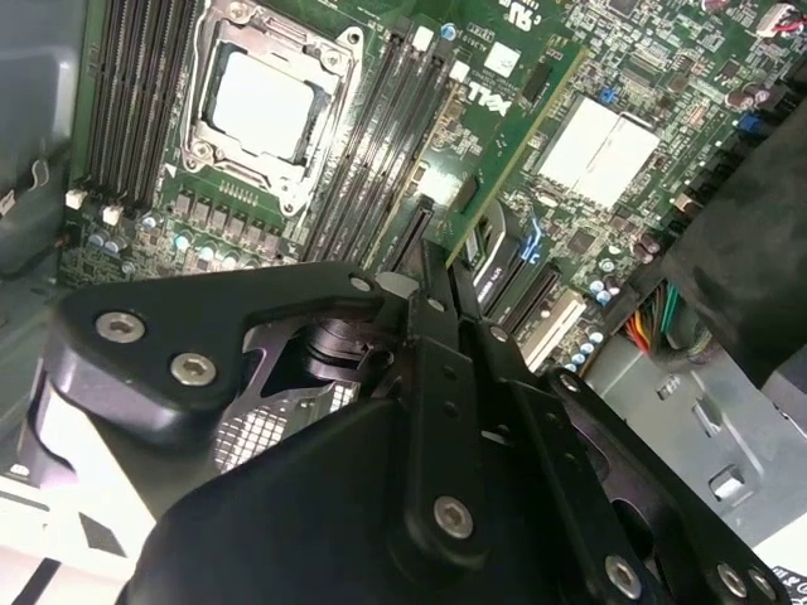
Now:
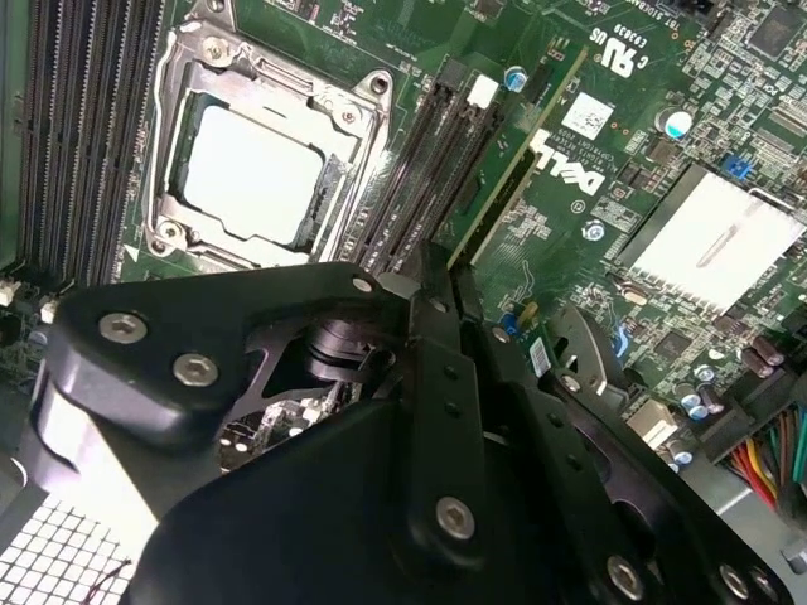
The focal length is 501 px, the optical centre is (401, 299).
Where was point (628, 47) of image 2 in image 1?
[526, 9]
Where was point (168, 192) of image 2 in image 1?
[201, 119]
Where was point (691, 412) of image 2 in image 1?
[598, 297]
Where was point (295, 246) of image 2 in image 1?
[294, 160]
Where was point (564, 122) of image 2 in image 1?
[485, 64]
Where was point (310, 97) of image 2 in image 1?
[305, 46]
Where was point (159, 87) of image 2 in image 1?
[197, 39]
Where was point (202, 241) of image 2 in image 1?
[225, 158]
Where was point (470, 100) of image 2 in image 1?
[415, 45]
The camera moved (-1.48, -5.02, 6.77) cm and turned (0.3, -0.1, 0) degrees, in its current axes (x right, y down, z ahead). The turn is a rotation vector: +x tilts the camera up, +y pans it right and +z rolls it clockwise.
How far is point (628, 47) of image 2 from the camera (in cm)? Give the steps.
Match in image 1: (526, 9)
Lens distortion: small
With the camera's turn undone = (526, 9) rotated by (-0.3, 0.1, 0) degrees = (527, 12)
Disparity in x = 527 - 628 = -101 px
Pixels from centre = 527 - 401 = 126 px
Depth = (focal length * move right - pixels from centre * move ahead) / disparity = (501 * (-1.48) - 126 * 6.77) / (-101) = (-741.48 - 853.02) / (-101) = -1594.5 / (-101) = 15.8 cm
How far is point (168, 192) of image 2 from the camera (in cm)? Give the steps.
Match in image 1: (201, 119)
Lens distortion: small
With the camera's turn undone = (201, 119) rotated by (-0.3, 0.1, 0) degrees = (202, 122)
Disparity in y = 122 - 192 = -70 px
Pixels from centre = 122 - 299 = -177 px
Depth = (focal length * move down - pixels from centre * move ahead) / disparity = (501 * (-5.02) - (-177) * 6.77) / (-70) = (-2515.02 - (-1198.29)) / (-70) = -1316.73 / (-70) = 18.8 cm
